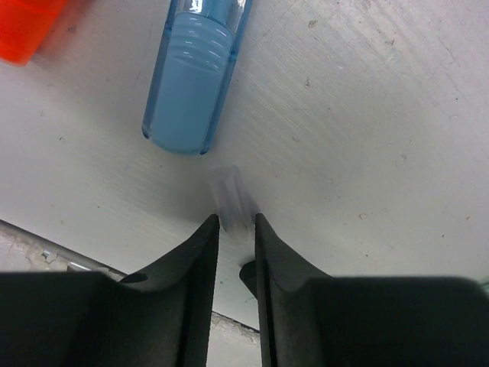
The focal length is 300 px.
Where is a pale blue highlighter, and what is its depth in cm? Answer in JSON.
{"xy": [202, 32], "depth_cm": 9.2}
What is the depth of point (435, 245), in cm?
16.5
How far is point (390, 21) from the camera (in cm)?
10.2
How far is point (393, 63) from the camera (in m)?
0.109
